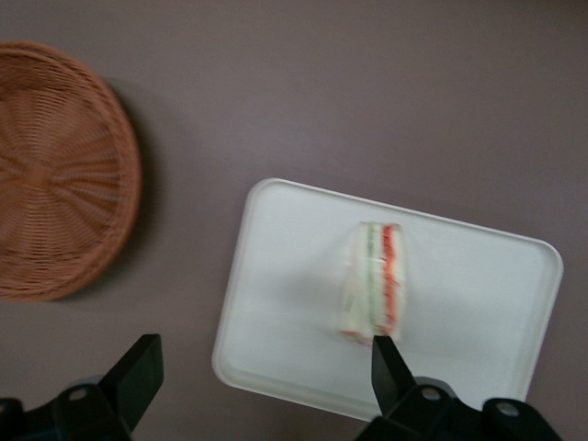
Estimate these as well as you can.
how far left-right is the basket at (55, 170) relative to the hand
28.3cm left
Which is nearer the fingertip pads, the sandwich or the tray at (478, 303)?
the sandwich
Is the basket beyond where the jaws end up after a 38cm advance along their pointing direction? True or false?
false
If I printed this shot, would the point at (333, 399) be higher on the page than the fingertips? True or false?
false
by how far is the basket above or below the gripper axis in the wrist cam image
7.3cm up
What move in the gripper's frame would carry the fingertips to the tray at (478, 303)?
23.4cm right, 8.6cm down and 25.4cm forward
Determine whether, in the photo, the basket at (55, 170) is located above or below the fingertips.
above
